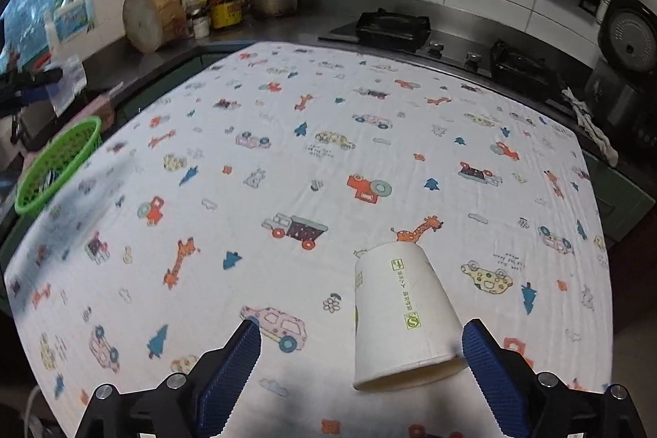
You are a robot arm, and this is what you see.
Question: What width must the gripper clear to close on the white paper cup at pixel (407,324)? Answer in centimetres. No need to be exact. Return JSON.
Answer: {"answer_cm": 6}

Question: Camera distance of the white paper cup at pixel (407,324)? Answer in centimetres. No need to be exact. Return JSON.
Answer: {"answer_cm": 14}

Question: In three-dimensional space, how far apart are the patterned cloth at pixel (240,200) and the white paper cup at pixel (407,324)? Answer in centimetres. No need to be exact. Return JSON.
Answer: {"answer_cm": 21}

